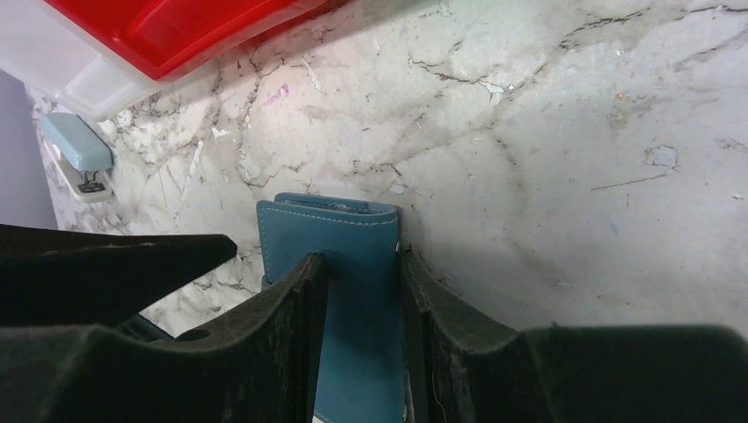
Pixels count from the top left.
What's the along-axis gap between the gripper tips and the glossy red plastic bin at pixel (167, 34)?
=> about 7.9 cm
Sideways distance, fingertips to the glossy red plastic bin?
=> 8.3 cm left
